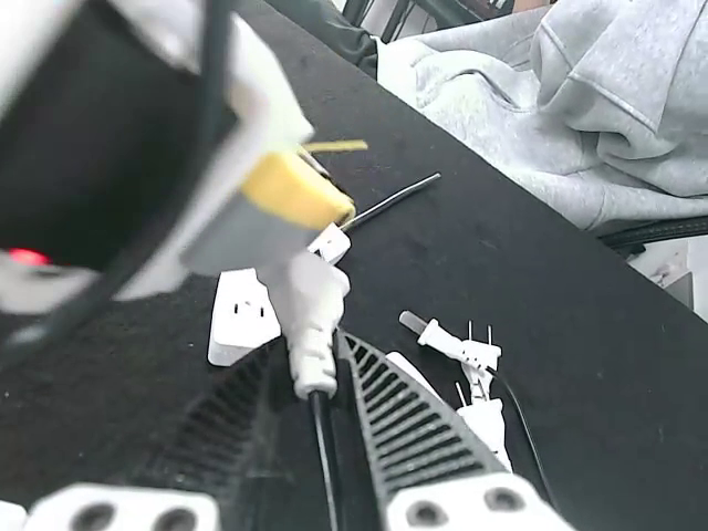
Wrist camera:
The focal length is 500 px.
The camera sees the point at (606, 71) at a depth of 483 mm.
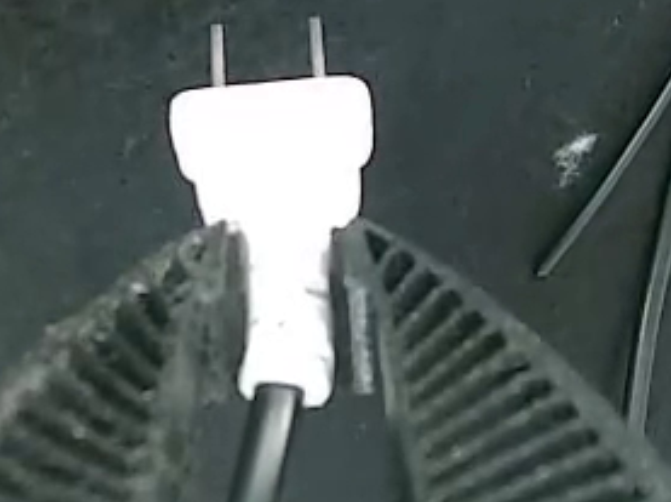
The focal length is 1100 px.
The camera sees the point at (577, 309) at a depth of 243 mm.
